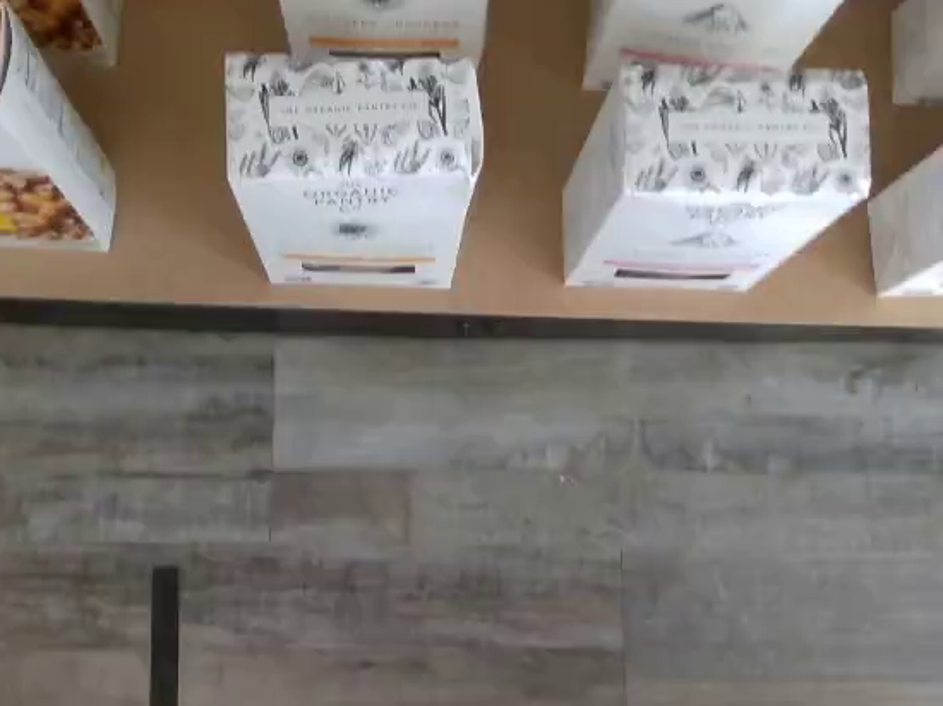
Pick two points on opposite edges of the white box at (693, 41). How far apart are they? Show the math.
Actual span ≈ 12.9 cm
Endpoints: (588, 41), (810, 41)
Span in pixels = 810 - 588 = 222 px
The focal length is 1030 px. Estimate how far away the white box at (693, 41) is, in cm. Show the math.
Depth = focal length * actual span / span in pixels = 1030 * 12.9 / 222 = 59.9 cm
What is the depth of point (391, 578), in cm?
72.0
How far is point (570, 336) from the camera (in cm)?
74.5
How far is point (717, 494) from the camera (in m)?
0.732
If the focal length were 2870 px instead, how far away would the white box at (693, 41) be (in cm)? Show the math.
Depth = focal length * actual span / span in pixels = 2870 * 12.9 / 222 = 166.8 cm
